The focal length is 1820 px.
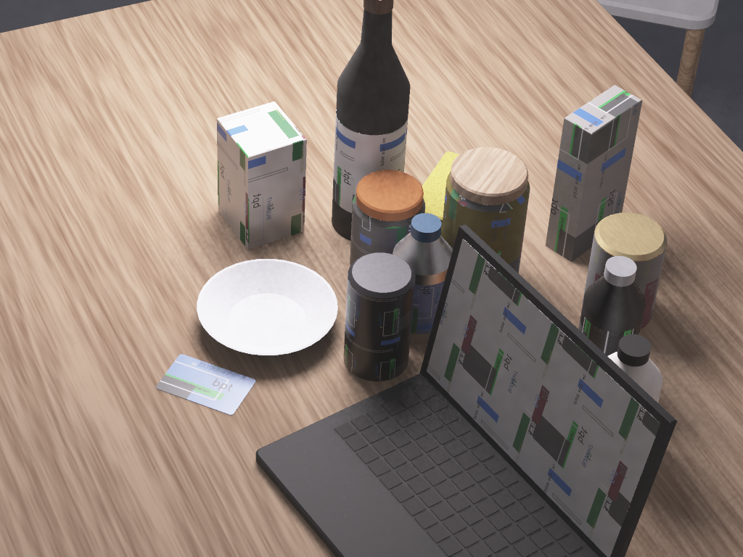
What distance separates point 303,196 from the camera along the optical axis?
1960mm

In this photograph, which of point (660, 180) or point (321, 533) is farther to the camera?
point (660, 180)

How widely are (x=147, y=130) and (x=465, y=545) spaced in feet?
2.31

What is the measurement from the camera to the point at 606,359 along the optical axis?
159.7cm

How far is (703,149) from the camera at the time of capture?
2136 millimetres

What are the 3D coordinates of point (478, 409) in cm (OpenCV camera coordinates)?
(10.4, 12.7, 176.1)

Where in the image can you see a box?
(261,175)

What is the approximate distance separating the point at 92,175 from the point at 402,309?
0.47 meters

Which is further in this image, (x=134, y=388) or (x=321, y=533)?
(x=134, y=388)

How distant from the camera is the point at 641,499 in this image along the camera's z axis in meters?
1.60

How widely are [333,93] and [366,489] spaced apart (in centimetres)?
63.5

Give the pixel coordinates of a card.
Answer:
(206,384)

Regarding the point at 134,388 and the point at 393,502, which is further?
the point at 134,388

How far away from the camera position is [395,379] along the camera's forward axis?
183.5 cm

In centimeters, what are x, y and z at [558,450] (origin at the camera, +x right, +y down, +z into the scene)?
(17.2, 15.9, 167.5)

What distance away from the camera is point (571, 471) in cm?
166.6

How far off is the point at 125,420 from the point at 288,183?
0.33m

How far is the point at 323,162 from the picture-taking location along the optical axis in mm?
2086

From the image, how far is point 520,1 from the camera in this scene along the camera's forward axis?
2347 mm
